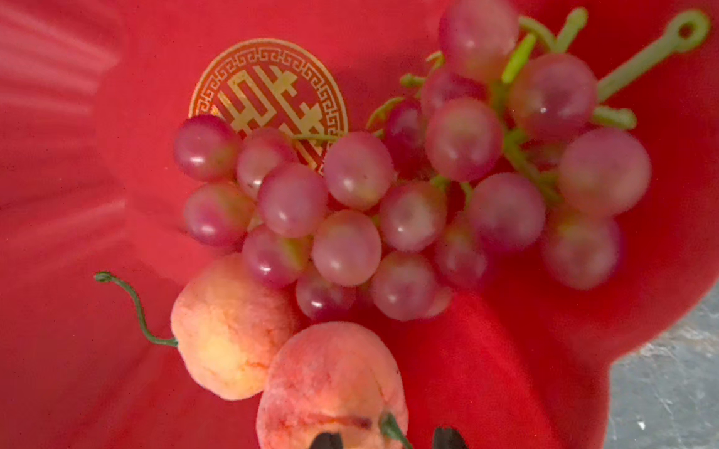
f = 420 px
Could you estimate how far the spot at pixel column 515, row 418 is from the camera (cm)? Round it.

11 cm

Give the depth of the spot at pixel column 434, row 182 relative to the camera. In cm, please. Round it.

11 cm

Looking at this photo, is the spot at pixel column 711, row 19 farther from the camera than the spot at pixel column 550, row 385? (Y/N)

N

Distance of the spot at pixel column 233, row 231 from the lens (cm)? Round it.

12 cm

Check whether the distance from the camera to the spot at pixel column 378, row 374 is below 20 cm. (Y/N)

Y

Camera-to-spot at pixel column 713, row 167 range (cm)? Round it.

8 cm

